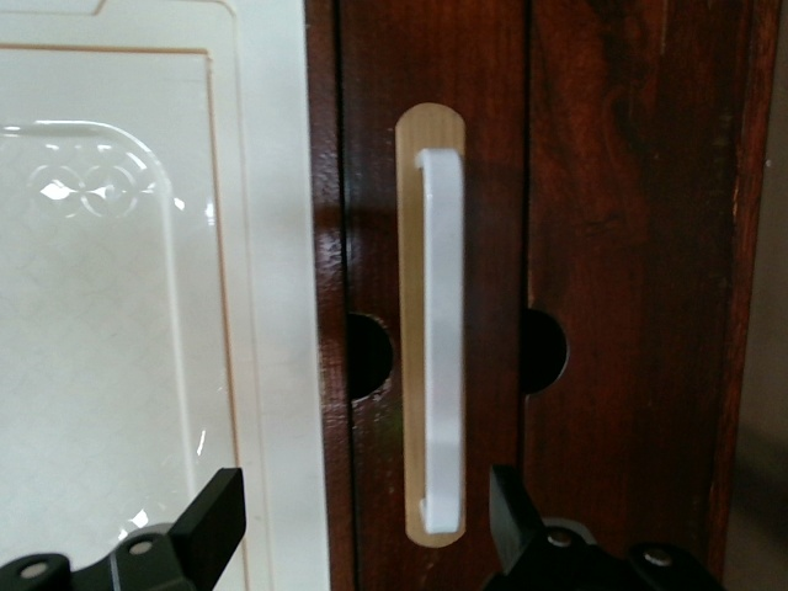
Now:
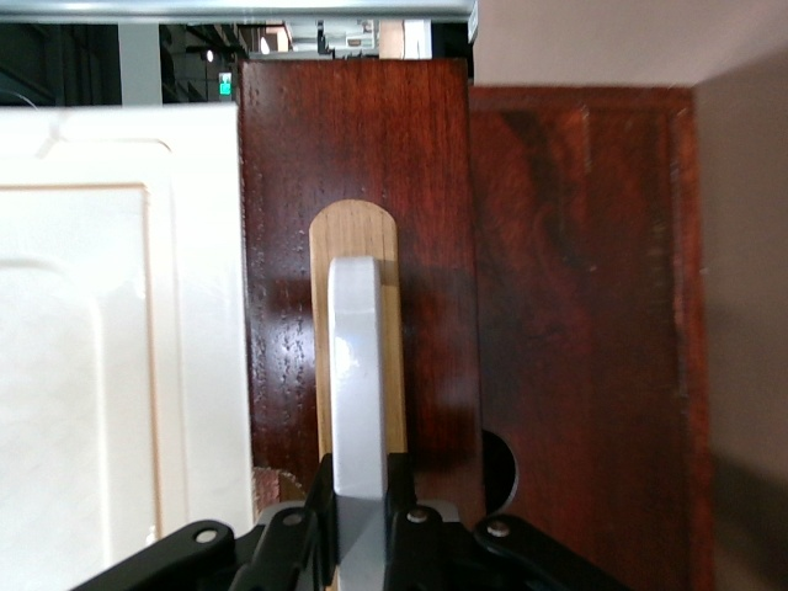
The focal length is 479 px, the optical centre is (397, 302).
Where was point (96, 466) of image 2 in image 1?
[167, 337]
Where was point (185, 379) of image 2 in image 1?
[252, 255]
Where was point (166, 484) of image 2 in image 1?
[235, 356]
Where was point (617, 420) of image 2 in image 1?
[665, 306]
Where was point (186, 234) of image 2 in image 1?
[252, 106]
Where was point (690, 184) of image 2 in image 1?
[765, 69]
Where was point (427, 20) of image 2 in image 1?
out of view
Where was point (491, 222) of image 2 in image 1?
[561, 104]
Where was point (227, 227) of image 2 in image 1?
[294, 100]
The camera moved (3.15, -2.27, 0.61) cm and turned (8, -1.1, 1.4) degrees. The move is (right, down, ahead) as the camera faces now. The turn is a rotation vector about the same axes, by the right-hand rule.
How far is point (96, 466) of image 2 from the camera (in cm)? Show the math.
In image 1: (167, 337)
Lens distortion: small
Corrected for the turn = (167, 337) rotated by (-8, 1.1, -1.4) degrees = (175, 410)
Shift in x = 175 - 96 = 79 px
Pixels from centre = 175 - 397 = -222 px
Depth = (focal length × move right - pixels from centre × move ahead) / shift = (479 × 3.15 - (-222) × 0.61) / 79 = (1508.85 - (-135.42)) / 79 = 1644.27 / 79 = 20.8 cm
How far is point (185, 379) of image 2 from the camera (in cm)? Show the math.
In image 1: (252, 255)
Lens distortion: small
Corrected for the turn = (252, 255) rotated by (-8, 1.1, -1.4) degrees = (262, 326)
Shift in x = 262 - 185 = 77 px
Pixels from centre = 262 - 397 = -135 px
Depth = (focal length × move right - pixels from centre × move ahead) / shift = (479 × 3.15 - (-135) × 0.61) / 77 = (1508.85 - (-82.35)) / 77 = 1591.2 / 77 = 20.7 cm
